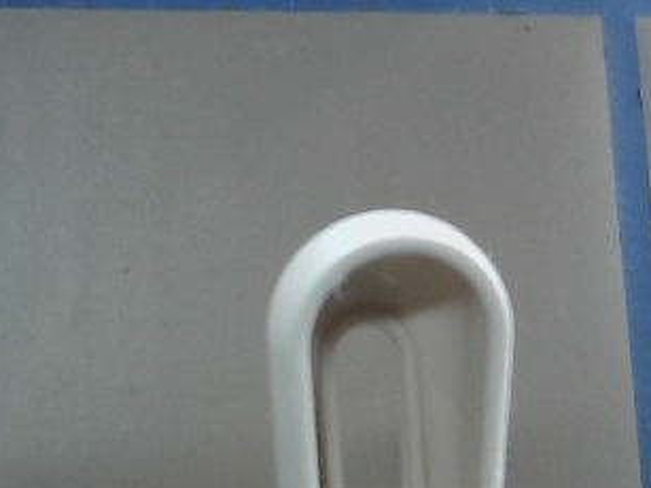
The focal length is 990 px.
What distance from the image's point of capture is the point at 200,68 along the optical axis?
0.26 meters

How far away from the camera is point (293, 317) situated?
12.7 centimetres

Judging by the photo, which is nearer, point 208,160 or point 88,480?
point 88,480

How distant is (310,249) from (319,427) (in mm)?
27

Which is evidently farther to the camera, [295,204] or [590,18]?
[590,18]

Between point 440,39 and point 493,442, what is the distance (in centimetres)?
16.1

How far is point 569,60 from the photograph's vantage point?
0.28 metres

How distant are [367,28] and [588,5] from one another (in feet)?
0.21

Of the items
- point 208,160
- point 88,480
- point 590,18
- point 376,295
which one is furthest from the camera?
point 590,18

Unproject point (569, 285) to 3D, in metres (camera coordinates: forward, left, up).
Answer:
(0.265, -0.065, -0.011)

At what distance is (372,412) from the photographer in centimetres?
25.0

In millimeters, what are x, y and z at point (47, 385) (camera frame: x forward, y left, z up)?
(241, 68, -35)

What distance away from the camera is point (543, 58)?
0.908ft

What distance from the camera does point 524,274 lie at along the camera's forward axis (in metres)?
0.26

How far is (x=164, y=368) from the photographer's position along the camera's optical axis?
0.25 metres

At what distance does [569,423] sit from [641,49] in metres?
0.11

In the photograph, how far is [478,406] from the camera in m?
0.14

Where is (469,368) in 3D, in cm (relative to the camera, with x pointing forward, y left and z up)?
(13.5, -2.0, -1.7)

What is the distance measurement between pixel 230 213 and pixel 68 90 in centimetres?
5.1

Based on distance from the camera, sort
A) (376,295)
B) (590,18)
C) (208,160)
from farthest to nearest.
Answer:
1. (590,18)
2. (208,160)
3. (376,295)

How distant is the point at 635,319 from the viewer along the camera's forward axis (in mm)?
265

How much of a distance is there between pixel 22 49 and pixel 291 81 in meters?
0.07

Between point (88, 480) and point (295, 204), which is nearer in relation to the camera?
point (88, 480)
